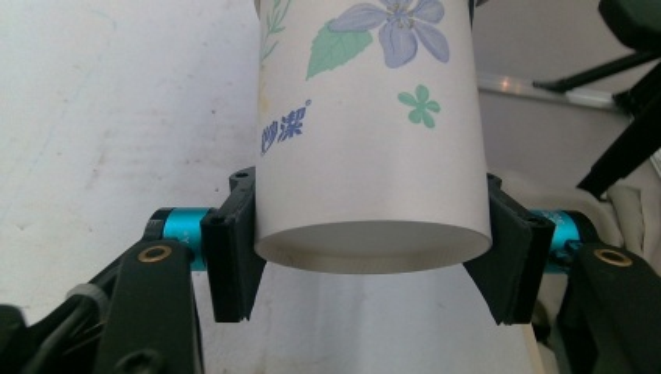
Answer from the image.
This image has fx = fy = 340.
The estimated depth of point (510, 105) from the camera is 117.4 cm.
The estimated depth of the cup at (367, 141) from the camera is 5.8 cm.
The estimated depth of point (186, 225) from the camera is 7.2 cm.
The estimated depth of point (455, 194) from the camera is 6.0 cm.
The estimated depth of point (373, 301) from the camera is 18.8 cm.
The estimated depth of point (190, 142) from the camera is 23.4 cm.
